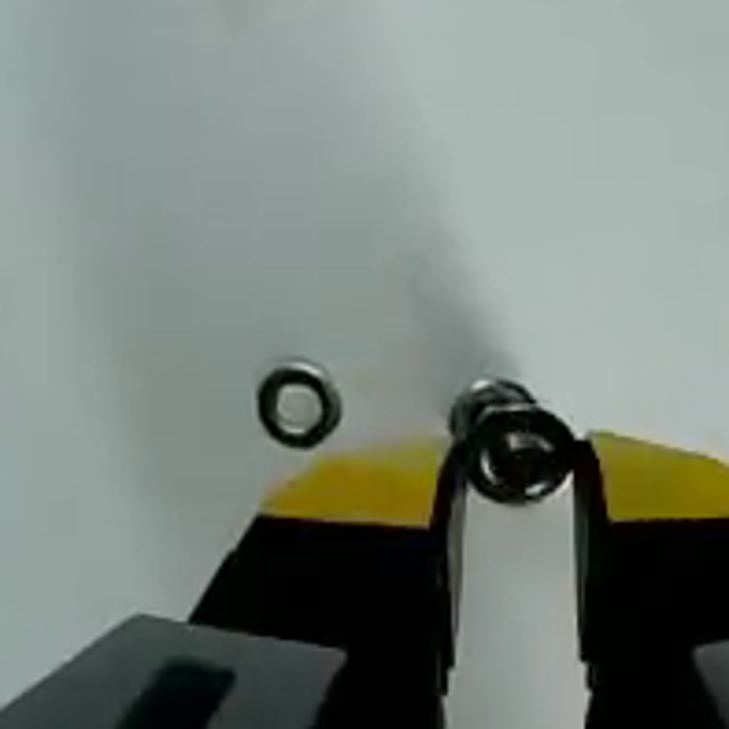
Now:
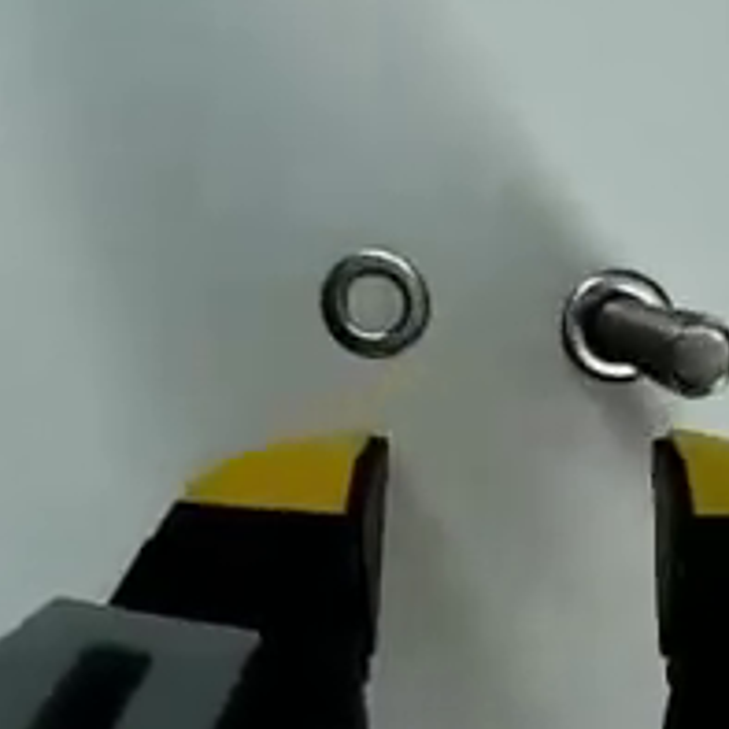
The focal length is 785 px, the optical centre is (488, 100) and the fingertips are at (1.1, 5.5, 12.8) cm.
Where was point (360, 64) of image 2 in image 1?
[316, 195]
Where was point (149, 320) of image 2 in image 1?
[122, 396]
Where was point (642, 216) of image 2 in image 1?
[550, 320]
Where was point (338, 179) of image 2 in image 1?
[281, 299]
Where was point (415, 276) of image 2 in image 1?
[331, 387]
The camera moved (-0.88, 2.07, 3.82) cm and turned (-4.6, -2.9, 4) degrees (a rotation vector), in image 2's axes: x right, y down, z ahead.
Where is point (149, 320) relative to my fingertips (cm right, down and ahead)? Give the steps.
In image 1: (122, 396)
Lens distortion: too large to triangulate
Estimated depth ≈ 13.7 cm
Right of the camera ≈ -6.5 cm
Down from the camera ≈ 4.3 cm
From the fingertips = (right, down, depth) − fingertips = (-6.5, 4.3, 13.7) − (1.1, 5.5, 12.8) = (-7.6, -1.2, 0.9) cm
If I closed now, would that point be between the fingertips? no
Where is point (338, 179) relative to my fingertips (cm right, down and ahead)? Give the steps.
In image 1: (281, 299)
Lens distortion: too large to triangulate
Estimated depth ≈ 14.4 cm
Right of the camera = (x − centre x) × depth / focal length = (338 − 488) × 14.4 / 785 = -2.8 cm
Down from the camera = (y − centre y) × depth / focal length = (179 − 100) × 14.4 / 785 = 1.4 cm
From the fingertips = (right, down, depth) − fingertips = (-2.8, 1.4, 14.4) − (1.1, 5.5, 12.8) = (-3.9, -4.1, 1.6) cm
If I closed now, would that point be between the fingertips? no
